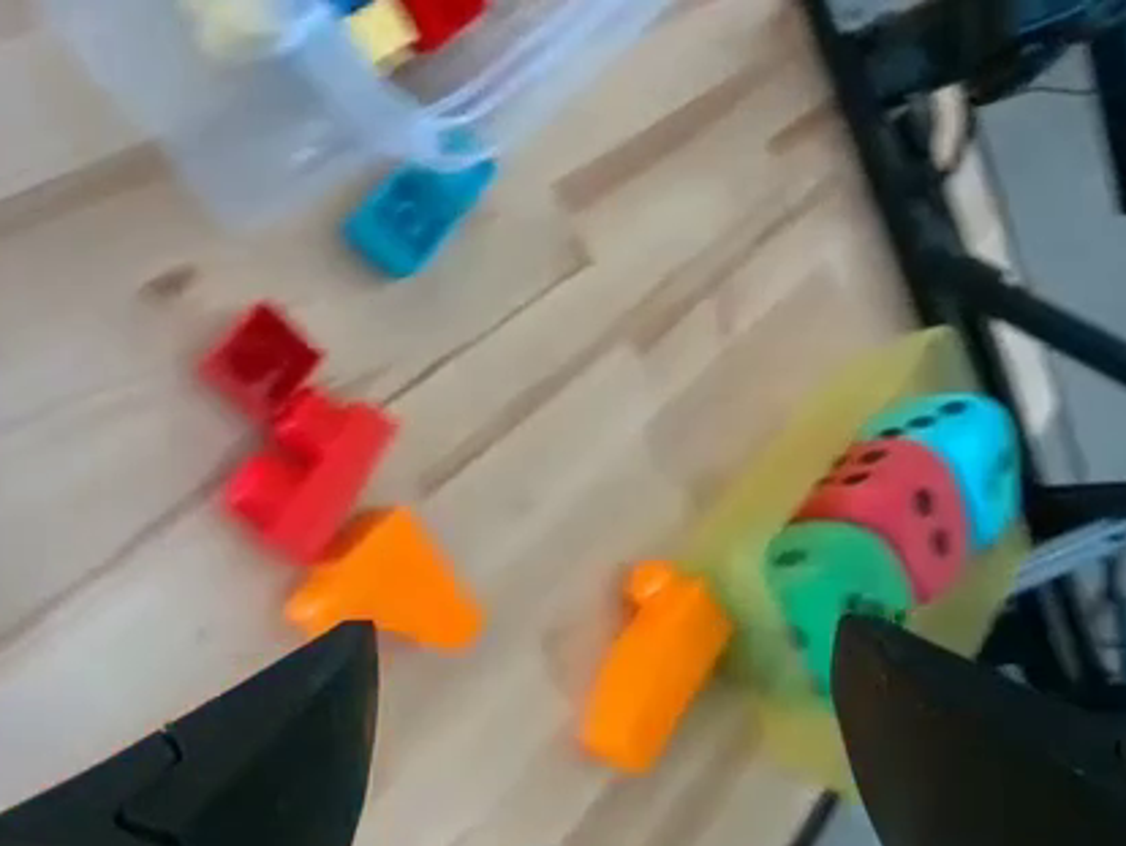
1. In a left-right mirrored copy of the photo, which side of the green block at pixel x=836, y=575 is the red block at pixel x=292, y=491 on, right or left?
Right
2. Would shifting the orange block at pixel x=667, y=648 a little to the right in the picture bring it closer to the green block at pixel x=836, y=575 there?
Yes
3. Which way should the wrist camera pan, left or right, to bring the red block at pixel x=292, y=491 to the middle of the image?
Left
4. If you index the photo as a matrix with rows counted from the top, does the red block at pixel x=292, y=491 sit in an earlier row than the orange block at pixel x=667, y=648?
Yes
